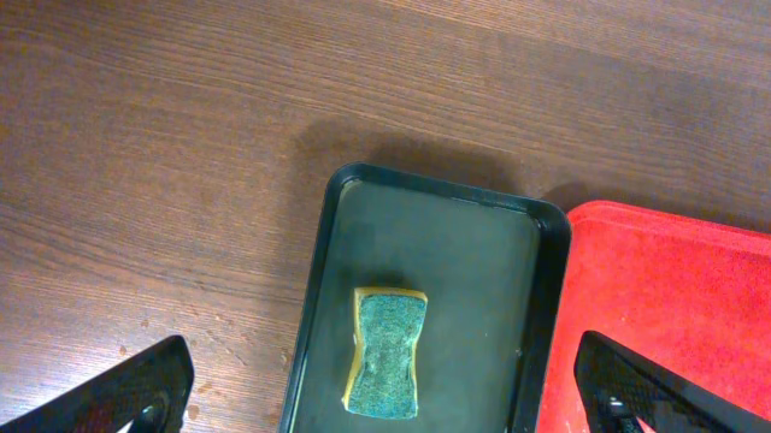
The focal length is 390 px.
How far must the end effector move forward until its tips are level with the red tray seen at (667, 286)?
Approx. 211 mm.
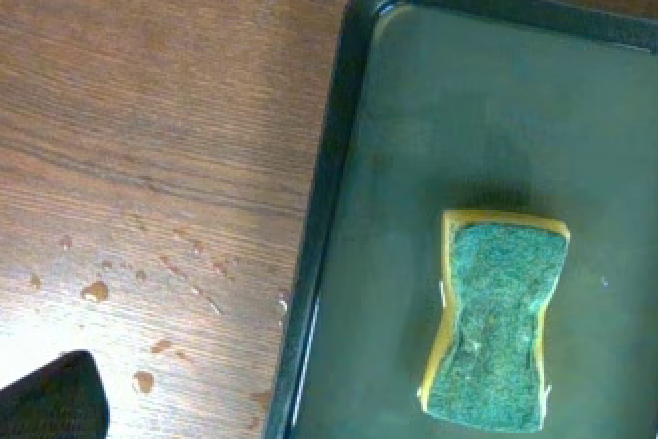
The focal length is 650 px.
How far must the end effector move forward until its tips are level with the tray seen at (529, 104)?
Approx. 213 mm.
